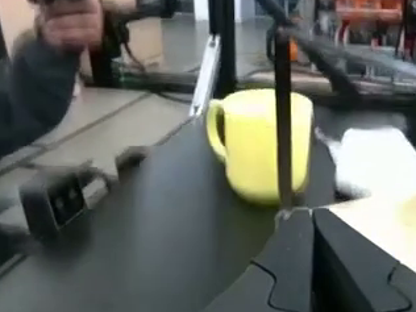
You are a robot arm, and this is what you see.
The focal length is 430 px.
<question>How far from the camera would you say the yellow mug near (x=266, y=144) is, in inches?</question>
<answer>15.1 in</answer>
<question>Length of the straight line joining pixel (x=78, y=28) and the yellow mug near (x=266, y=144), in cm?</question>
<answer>25.8 cm</answer>
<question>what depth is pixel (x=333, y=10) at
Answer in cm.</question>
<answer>210.9 cm</answer>
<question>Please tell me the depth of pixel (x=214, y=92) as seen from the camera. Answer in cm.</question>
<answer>72.7 cm</answer>
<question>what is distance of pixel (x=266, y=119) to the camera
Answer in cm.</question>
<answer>37.8 cm</answer>
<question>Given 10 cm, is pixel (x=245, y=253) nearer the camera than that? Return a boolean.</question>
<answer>false</answer>
